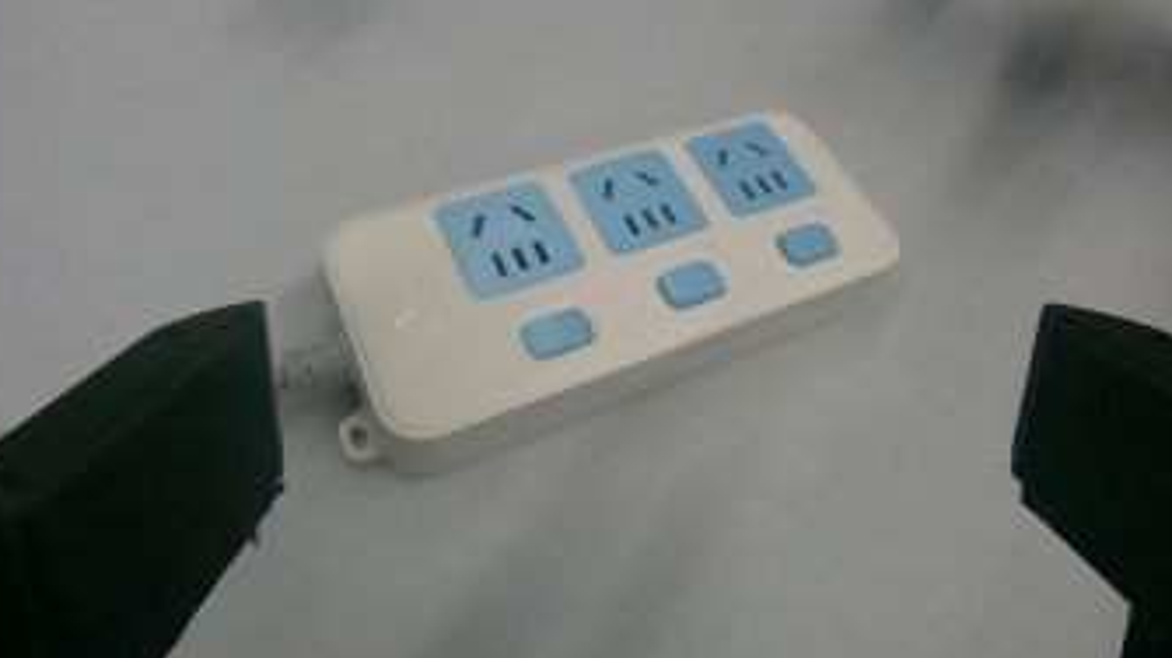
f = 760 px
Q: What depth would a depth sensor at the camera report for the power strip?
A: 20.9 cm
Q: width check, the power strip vs 10 cm: is it wider
Answer yes or no.
A: no
